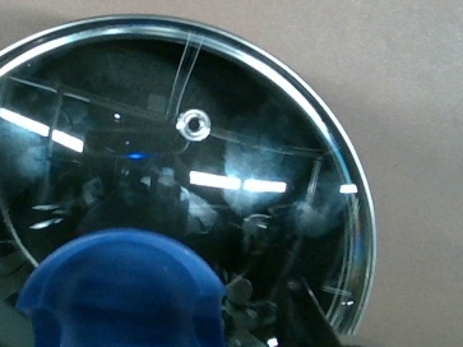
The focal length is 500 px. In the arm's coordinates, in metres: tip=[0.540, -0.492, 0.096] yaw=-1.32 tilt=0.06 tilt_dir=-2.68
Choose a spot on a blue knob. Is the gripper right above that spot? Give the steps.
Blue knob: at (121, 328)
Spot straight below the gripper: (132, 303)
Offset right in the image ≈ -0.001 m
Offset up in the image ≈ 0.008 m, ignoring height (the point only appears below the landing spot because of the viewpoint)
Image right, in the arm's axes = (cos(yaw), sin(yaw)) = (cos(-1.32), sin(-1.32)) = (0.248, -0.969)
Image up, in the arm's axes = (-sin(yaw), cos(yaw)) = (0.969, 0.248)
Move = offset right × image right + offset up × image up = -0.001 × (0.248, -0.969) + 0.008 × (0.969, 0.248) = (0.008, 0.003) m
Goal = tip + move = (0.540, -0.492) + (0.008, 0.003) = (0.548, -0.489) m
Length of the move = √(0.008² + 0.003²) = 0.009 m
Lined up (within 0.02 m)? 0.009 < 0.02, so yes
